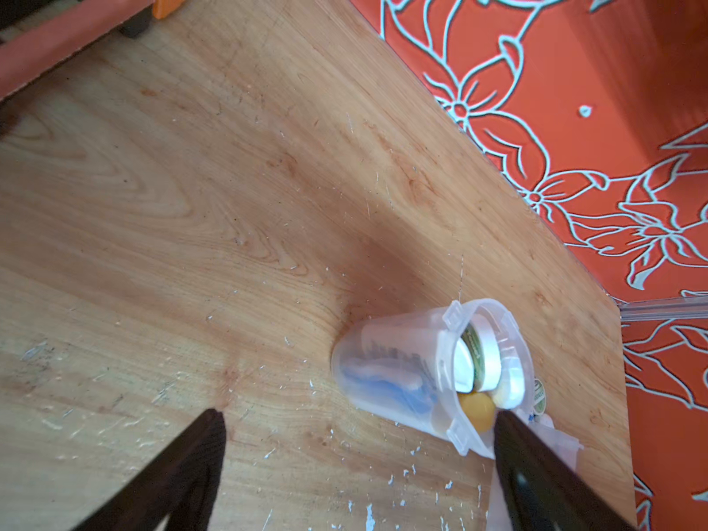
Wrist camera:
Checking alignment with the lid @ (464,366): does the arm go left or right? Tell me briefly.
Right, judging by the image.
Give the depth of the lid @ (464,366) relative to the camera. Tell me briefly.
Around 192 mm.
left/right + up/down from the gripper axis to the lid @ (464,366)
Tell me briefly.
Shift 64 mm right and 57 mm down.
